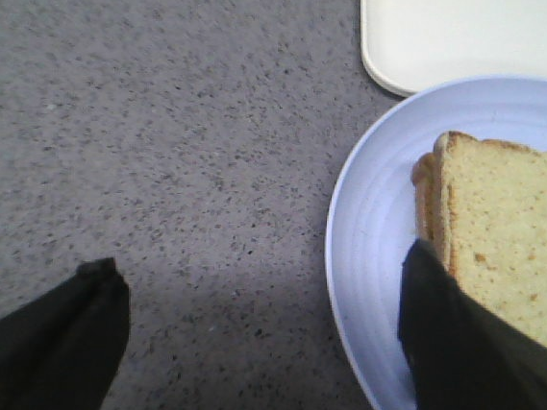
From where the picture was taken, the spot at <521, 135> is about twenty-eight centimetres away.
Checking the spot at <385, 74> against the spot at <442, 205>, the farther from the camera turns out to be the spot at <385, 74>.
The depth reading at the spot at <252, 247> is twenty-four centimetres.
